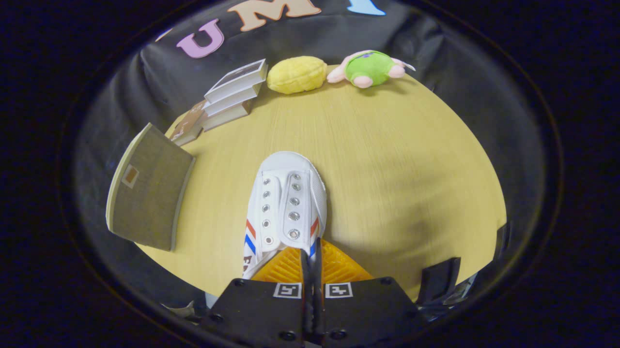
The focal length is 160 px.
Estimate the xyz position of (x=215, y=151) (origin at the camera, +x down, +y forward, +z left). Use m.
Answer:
(-0.080, 0.329, 0.241)

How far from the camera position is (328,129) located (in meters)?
0.278

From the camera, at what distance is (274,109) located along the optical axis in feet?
1.163

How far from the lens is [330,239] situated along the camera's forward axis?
183mm

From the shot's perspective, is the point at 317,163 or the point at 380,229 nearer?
the point at 380,229

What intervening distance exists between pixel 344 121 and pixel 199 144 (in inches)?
15.81

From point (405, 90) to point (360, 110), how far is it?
0.180 m

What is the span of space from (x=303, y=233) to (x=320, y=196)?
0.052 meters

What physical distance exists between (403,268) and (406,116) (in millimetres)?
301

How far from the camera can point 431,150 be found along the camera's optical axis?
205 mm

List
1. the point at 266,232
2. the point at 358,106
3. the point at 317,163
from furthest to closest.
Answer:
the point at 358,106
the point at 317,163
the point at 266,232

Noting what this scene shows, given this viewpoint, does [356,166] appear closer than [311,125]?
Yes

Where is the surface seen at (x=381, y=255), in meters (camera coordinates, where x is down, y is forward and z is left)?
(0.103, 0.157, -0.081)

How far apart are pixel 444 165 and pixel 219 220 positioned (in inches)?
15.36

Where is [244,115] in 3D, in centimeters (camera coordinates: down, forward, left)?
(-20.2, 37.1, 19.0)

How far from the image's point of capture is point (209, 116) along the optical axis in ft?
1.160

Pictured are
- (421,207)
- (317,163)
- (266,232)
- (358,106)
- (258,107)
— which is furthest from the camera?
(258,107)

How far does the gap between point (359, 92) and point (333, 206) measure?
0.322 metres

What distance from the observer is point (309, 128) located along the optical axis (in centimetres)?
29.0

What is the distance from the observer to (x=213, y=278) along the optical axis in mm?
183

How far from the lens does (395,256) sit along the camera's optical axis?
0.495 feet

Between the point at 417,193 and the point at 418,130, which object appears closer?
the point at 417,193

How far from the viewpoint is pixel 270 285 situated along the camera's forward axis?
6.7cm
